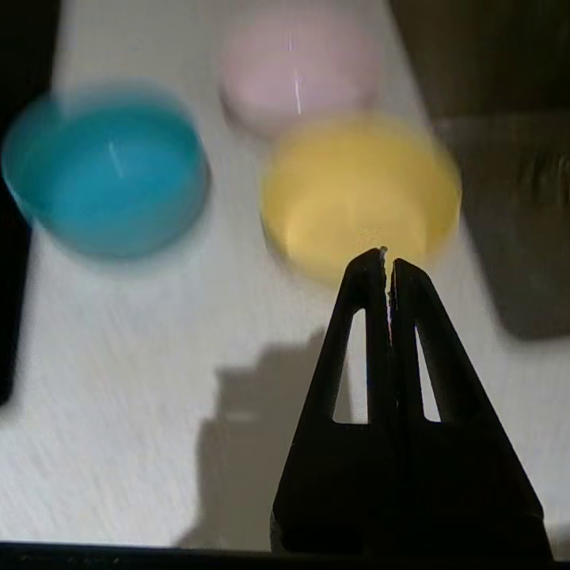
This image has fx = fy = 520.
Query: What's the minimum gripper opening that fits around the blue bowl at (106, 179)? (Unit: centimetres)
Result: 12.0
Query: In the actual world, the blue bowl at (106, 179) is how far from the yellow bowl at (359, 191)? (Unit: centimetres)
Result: 18.1
